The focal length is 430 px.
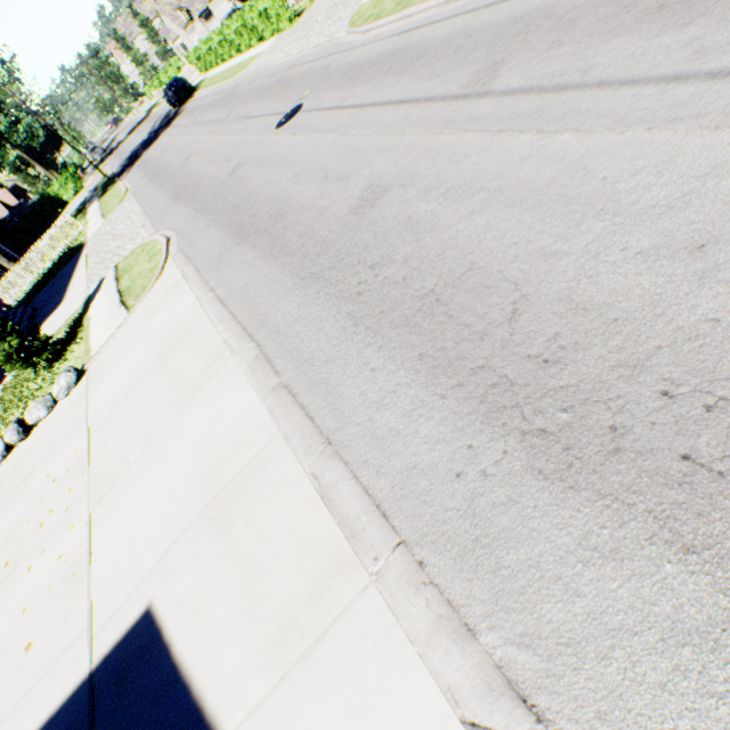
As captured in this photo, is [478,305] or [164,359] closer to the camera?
[478,305]

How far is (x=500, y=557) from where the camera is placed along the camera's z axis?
2868 millimetres

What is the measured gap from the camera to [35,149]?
2360 inches

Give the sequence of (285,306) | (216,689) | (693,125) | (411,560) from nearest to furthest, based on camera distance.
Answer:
(411,560)
(216,689)
(693,125)
(285,306)

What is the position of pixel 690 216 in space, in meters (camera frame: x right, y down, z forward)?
(2.63, -1.20, 3.48)

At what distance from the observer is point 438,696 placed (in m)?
2.63

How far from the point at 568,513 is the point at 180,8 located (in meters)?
79.9

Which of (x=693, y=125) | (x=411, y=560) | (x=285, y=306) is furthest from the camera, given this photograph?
(x=285, y=306)

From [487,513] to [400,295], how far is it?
9.00 feet

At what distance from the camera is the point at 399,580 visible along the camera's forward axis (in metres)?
3.16

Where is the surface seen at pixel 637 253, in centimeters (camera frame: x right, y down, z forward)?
(226, -92, 357)

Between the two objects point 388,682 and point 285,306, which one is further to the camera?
point 285,306

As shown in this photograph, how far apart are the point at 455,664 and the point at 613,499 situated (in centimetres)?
144

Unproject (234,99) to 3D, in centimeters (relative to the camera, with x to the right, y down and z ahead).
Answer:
(-636, -1294, 2072)

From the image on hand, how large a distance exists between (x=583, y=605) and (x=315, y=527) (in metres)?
2.19

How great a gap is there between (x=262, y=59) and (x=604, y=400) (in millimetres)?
26609

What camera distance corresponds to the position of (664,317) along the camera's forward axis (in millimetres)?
3149

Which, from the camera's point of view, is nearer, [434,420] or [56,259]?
[434,420]

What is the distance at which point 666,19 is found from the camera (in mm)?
5098

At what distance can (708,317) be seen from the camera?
9.78ft

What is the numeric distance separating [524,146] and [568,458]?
13.4 feet

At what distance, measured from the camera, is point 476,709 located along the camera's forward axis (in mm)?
2491

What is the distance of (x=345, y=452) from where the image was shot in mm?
4153
